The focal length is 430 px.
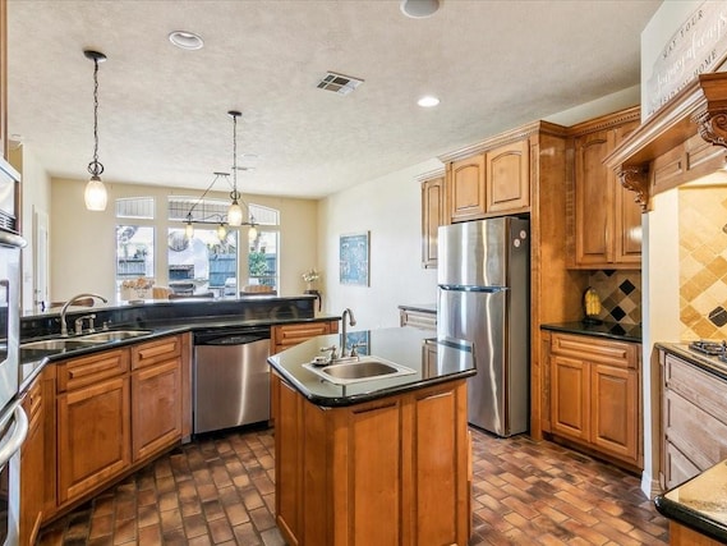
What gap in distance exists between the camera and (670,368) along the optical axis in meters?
2.30

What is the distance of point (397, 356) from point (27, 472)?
1.77 meters

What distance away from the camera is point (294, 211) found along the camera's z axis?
8.59 meters

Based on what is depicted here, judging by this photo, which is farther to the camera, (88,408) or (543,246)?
(543,246)

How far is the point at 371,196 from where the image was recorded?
6.80 meters

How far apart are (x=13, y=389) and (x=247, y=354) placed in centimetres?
212

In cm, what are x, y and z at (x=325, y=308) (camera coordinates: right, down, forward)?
(-76, 71, 849)

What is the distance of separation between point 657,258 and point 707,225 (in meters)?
0.33

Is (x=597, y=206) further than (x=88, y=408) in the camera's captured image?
Yes

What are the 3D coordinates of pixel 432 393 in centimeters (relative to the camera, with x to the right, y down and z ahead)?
(30, 52, 184)

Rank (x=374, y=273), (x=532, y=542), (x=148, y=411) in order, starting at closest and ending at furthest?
(x=532, y=542) → (x=148, y=411) → (x=374, y=273)

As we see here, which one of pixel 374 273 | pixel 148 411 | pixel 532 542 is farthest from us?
pixel 374 273

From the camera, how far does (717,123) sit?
5.04 feet

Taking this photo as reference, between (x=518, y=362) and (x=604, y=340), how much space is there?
2.25ft

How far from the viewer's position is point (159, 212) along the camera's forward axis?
7417 millimetres

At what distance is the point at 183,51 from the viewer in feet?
8.98

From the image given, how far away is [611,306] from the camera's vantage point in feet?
11.3

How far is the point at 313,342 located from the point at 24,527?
5.11 feet

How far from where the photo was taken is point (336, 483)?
5.23 feet

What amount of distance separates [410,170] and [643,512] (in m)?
4.55

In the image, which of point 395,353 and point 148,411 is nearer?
point 395,353

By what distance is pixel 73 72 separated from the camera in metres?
3.03

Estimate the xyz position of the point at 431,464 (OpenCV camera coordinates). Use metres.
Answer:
(0.29, 0.83, 1.84)
